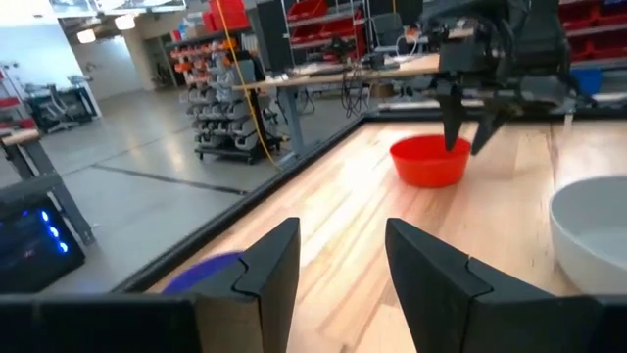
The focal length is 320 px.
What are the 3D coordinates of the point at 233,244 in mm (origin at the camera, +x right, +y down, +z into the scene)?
(-109, 86, 417)

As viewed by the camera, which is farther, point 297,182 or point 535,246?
point 297,182

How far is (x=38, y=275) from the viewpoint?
185.4 centimetres

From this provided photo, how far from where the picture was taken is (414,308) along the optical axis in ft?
0.272

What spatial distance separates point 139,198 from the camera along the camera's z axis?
2.774 metres

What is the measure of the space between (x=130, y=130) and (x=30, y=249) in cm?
349.1

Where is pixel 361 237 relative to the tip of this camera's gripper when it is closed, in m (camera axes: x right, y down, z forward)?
(0.046, 0.052, 0.276)

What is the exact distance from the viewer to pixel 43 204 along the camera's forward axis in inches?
75.08

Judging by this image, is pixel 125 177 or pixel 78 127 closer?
pixel 125 177

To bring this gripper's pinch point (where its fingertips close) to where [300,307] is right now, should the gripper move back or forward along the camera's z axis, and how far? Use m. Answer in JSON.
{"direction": "forward", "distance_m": 0.195}

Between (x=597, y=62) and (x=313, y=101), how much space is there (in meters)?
3.406

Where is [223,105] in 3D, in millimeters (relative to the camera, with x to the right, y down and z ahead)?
(-880, -704, 3019)

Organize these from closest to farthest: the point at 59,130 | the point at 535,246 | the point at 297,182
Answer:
the point at 535,246 < the point at 297,182 < the point at 59,130

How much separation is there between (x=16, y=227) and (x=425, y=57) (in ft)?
9.453

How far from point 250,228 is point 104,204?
292.9 centimetres

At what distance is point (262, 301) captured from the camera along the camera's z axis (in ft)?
0.200

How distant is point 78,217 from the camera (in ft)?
7.193

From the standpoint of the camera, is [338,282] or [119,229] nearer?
[338,282]

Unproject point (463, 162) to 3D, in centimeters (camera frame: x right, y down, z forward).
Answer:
(21.3, -2.5, 45.6)

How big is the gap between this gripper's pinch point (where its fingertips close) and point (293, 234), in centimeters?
2.5

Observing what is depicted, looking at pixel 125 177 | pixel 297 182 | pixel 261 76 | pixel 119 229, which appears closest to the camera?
pixel 297 182

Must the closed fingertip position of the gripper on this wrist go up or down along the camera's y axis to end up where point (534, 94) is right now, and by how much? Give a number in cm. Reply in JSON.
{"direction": "up", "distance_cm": 11.4}

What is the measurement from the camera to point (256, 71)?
110.05 inches

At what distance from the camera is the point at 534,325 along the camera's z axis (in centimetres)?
4.4

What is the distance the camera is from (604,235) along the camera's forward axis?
1.011 feet

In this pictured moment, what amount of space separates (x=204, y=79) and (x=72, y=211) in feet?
5.108

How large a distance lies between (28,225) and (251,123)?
181.6 cm
